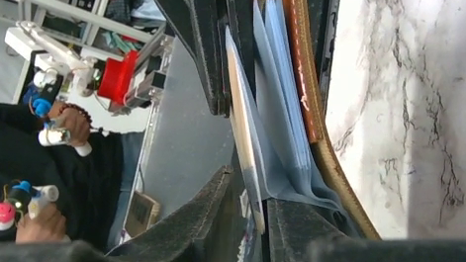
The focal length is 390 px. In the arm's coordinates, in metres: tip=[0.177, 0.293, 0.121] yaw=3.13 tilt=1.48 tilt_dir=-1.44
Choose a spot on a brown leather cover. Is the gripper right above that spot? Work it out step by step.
Brown leather cover: pixel (299, 30)
Going straight down, the gripper lands at: (432, 219)
Error right in the image ≈ 0.044 m, ignoring height (the point only appears left of the landing spot because of the viewpoint)
Error up in the image ≈ 0.037 m
Image right, in the arm's axes = (cos(yaw), sin(yaw)) = (cos(3.13), sin(3.13)) = (-1.000, 0.012)
Image up, in the arm's axes = (-sin(yaw), cos(yaw)) = (-0.012, -1.000)
Move = error right × image right + error up × image up = 0.044 × (-1.000, 0.012) + 0.037 × (-0.012, -1.000) = (-0.044, -0.036) m
Goal = tip + move = (0.177, 0.293) + (-0.044, -0.036) = (0.133, 0.257) m
Distance to move = √((-0.044)² + (-0.036)²) = 0.057 m
Lined up (within 0.02 m)? 0.057 ≥ 0.02, so no
